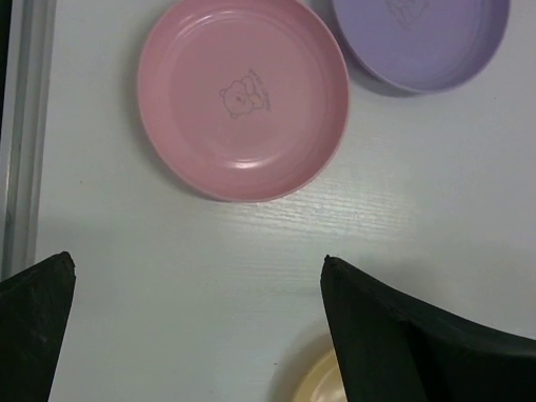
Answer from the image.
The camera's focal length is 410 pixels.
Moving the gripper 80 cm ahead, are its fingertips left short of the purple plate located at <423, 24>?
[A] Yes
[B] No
B

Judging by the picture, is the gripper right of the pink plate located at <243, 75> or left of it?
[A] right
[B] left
B

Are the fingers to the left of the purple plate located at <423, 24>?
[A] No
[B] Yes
B

